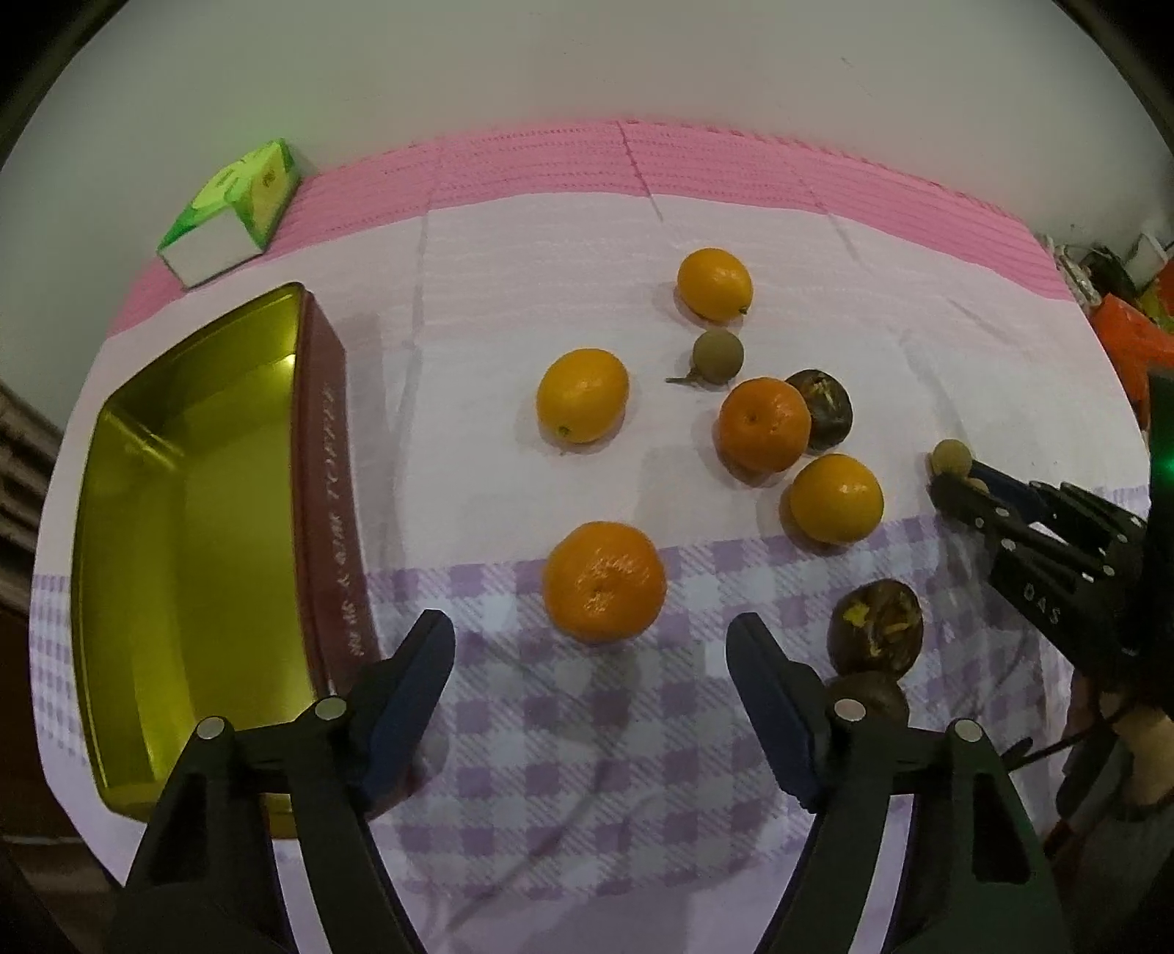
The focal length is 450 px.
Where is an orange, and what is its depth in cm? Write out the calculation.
Pixel: (602, 581)
Edges: (542, 582), (666, 582)
Apparent size = 666 - 542 = 124 px
Actual size: about 4.1 cm
Distance from the camera = focal length * actual size / apparent size = 450 * 4.1 / 124 = 14.9 cm
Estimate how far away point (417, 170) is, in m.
0.28
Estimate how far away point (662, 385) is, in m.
0.20
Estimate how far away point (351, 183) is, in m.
0.28
